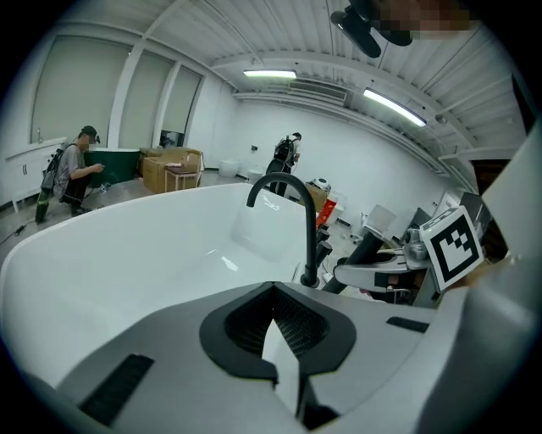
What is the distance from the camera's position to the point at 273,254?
1.02 meters

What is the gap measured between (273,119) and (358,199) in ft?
10.38

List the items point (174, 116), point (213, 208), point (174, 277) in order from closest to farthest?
1. point (174, 277)
2. point (213, 208)
3. point (174, 116)

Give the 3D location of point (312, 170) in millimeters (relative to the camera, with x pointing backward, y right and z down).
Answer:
(-3156, 1081, -1217)

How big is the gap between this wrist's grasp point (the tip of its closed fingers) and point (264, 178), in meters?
0.27

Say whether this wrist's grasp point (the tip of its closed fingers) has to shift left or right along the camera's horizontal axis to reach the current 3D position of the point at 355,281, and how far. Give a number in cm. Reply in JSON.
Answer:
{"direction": "right", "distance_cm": 10.6}

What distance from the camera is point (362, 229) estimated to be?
237.3cm

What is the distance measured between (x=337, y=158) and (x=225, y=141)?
3.40m

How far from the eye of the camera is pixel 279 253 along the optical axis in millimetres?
1017

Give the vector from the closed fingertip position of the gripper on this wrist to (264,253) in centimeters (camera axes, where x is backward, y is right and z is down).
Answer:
(-91.3, -5.9, 24.9)

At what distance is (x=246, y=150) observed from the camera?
3.69 m

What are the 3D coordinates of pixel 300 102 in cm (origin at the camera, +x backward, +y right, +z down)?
(-241.2, 70.1, -273.2)

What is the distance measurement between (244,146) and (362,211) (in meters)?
3.90

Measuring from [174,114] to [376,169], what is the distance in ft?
16.48

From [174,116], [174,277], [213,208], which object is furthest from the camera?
[174,116]

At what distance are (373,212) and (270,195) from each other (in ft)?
6.83

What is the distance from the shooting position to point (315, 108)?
2563 millimetres

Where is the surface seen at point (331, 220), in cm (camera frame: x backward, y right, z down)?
(-283.0, 142.5, 8.8)

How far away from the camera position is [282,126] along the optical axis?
3.07m

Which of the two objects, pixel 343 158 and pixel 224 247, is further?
pixel 343 158

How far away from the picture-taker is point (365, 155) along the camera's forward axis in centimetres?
252.4

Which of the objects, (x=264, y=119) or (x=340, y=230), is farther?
(x=264, y=119)

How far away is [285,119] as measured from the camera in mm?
2974

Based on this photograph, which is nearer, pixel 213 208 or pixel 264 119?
pixel 213 208

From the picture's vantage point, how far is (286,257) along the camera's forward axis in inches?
38.98

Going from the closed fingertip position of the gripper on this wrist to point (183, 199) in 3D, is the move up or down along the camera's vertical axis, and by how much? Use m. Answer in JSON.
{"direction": "up", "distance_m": 0.145}

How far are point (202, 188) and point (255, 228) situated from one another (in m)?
0.54
